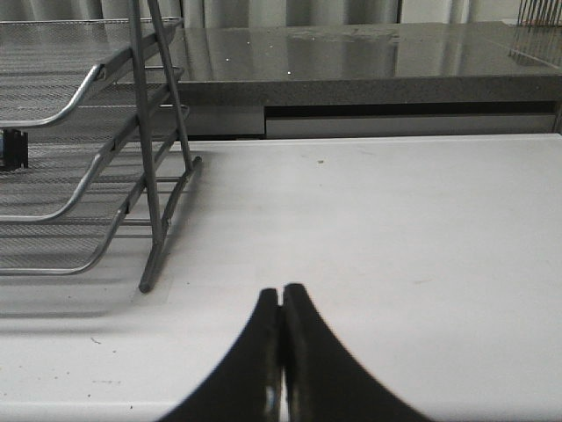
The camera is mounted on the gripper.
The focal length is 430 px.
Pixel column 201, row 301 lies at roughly 37.0cm from the camera.
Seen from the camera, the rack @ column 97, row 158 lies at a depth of 31.9cm.
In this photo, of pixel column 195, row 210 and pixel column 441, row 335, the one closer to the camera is pixel column 441, row 335.
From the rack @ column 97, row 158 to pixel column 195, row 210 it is 19.3cm.
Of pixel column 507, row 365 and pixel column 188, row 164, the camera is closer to pixel column 507, row 365.
